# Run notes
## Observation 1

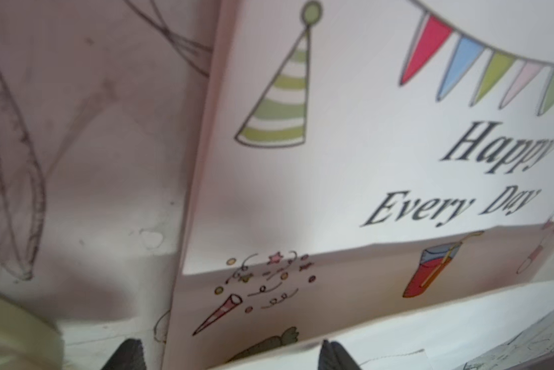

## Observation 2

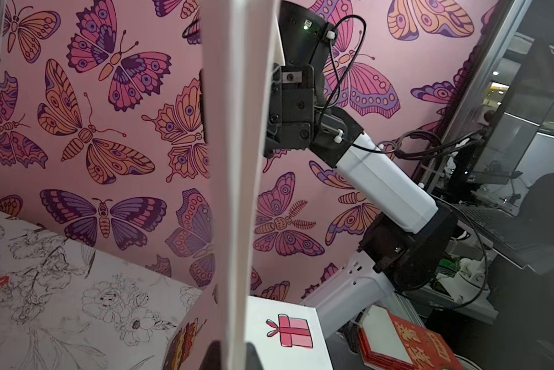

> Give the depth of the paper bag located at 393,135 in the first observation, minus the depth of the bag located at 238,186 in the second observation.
1 inch
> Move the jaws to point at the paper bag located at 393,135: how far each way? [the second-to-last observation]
right 2 inches; up 2 inches
